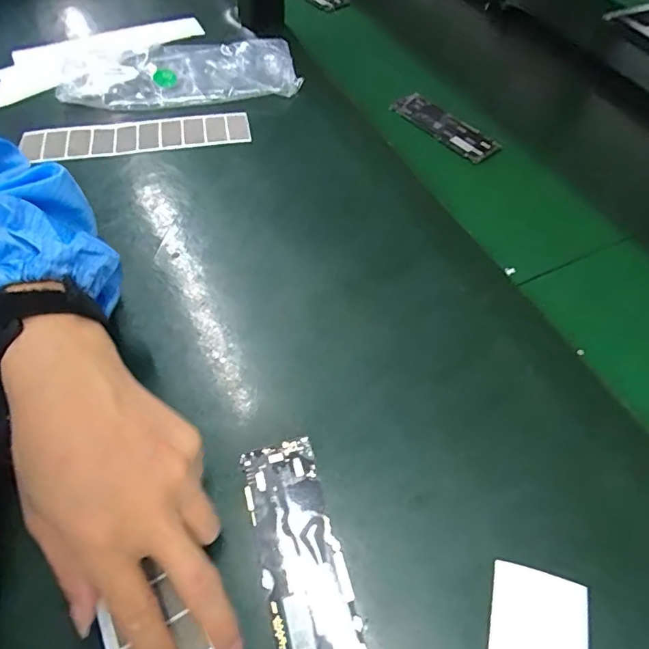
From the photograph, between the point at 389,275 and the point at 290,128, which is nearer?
the point at 389,275

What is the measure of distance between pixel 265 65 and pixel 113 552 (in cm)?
50.3

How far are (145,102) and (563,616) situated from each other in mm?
554

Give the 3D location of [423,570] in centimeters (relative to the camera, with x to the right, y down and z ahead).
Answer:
(5.4, 13.4, 25.9)

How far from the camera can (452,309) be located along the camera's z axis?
360mm

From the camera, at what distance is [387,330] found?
0.356 m

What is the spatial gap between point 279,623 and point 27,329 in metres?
0.194

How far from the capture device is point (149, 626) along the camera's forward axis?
0.209m

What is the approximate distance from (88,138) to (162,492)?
0.400m

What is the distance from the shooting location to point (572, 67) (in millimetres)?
579

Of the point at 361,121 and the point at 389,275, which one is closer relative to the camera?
the point at 389,275

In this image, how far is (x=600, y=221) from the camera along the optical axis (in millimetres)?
419

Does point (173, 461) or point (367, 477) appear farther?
point (367, 477)

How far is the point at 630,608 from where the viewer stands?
252mm

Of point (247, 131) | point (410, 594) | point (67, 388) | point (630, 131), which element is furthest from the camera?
point (630, 131)

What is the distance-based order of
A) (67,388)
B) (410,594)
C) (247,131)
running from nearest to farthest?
(67,388)
(410,594)
(247,131)

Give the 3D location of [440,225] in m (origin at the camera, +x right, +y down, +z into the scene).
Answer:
(0.102, -0.087, 0.416)

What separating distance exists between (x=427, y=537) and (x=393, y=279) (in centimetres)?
19.4

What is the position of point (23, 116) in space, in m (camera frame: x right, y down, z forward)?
(-0.302, -0.209, 0.478)

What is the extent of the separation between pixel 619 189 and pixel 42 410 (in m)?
0.542

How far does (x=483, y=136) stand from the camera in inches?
19.42

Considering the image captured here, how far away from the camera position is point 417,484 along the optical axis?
28.4 cm

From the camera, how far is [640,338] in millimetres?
366
